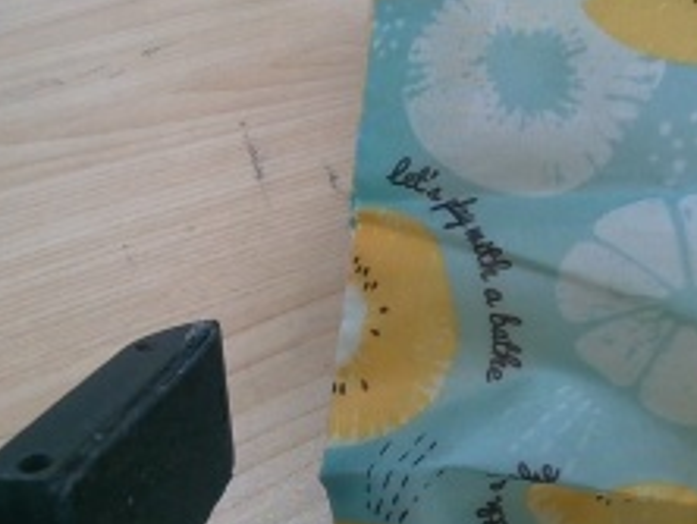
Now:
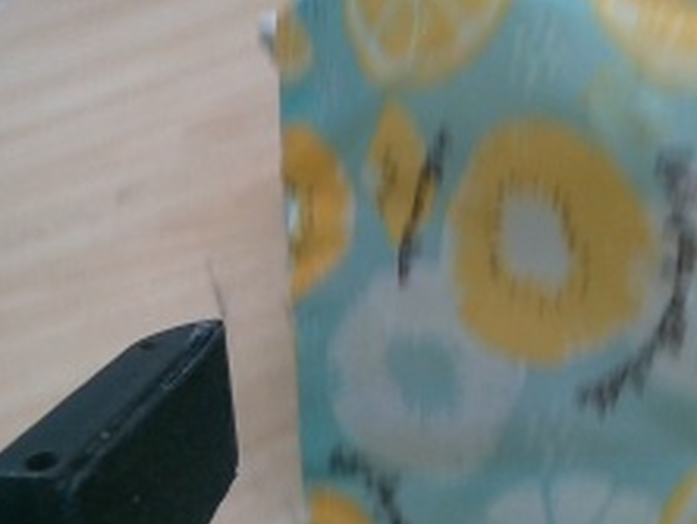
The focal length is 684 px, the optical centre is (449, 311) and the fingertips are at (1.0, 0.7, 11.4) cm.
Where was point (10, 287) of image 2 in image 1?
[22, 135]
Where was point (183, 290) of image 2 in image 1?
[214, 147]
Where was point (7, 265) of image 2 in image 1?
[19, 113]
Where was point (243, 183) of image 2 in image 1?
[283, 48]
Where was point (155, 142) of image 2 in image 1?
[184, 1]
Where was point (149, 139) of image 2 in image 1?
out of view
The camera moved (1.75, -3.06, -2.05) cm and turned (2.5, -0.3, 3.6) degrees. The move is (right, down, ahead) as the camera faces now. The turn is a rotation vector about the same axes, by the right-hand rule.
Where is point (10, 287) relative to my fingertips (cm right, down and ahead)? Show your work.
In image 1: (22, 135)
Lens distortion: small
Corrected for the turn = (22, 135) rotated by (-2.5, 0.3, -3.6) degrees = (22, 194)
Shift in y = 194 - 287 = -93 px
Pixels from centre = 194 - 311 = -117 px
Depth = (focal length * move down - pixels from centre * move ahead) / shift = (684 * (-3.06) - (-117) * (-2.05)) / (-93) = (-2093.04 - 239.85) / (-93) = -2332.89 / (-93) = 25.1 cm
Right of the camera ≈ -16.3 cm
Down from the camera ≈ -0.9 cm
From the fingertips = (right, down, depth) - fingertips = (-16.3, -0.9, 25.1) - (1.0, 0.7, 11.4) = (-17.3, -1.6, 13.7) cm
Is that point where the fingertips would close? no
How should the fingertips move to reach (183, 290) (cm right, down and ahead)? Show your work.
In image 1: (214, 147)
Lens distortion: small
Corrected for the turn = (214, 147) rotated by (-2.5, 0.3, -3.6) degrees = (211, 193)
Shift in y = 193 - 290 = -97 px
Pixels from centre = 193 - 311 = -118 px
Depth = (focal length * move down - pixels from centre * move ahead) / shift = (684 * (-3.06) - (-118) * (-2.05)) / (-97) = (-2093.04 - 241.9) / (-97) = -2334.94 / (-97) = 24.1 cm
Right of the camera = (x - centre x) * depth / focal length = (183 - 449) * 24.1 / 684 = -9.4 cm
Down from the camera = (y - centre y) * depth / focal length = (290 - 311) * 24.1 / 684 = -0.7 cm
From the fingertips = (right, down, depth) - fingertips = (-9.4, -0.7, 24.1) - (1.0, 0.7, 11.4) = (-10.4, -1.4, 12.7) cm
Is that point where the fingertips would close? no
